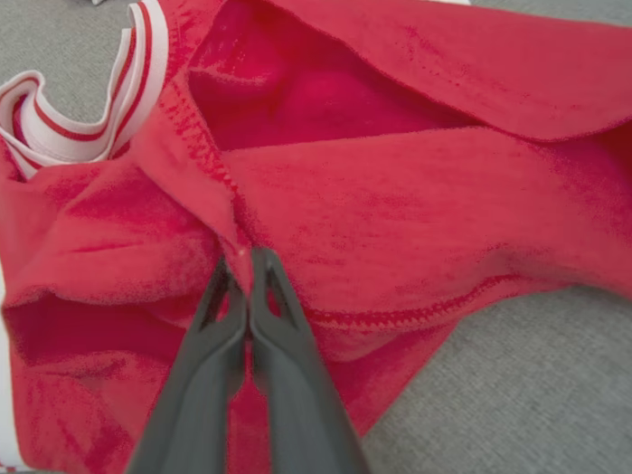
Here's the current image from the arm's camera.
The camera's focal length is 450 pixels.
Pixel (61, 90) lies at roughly 23 centimetres from the camera.
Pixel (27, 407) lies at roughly 13 centimetres from the camera.
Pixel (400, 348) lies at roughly 14 centimetres from the camera.
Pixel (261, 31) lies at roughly 16 centimetres from the camera.
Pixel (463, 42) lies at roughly 15 centimetres from the camera.
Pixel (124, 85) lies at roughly 19 centimetres from the camera.
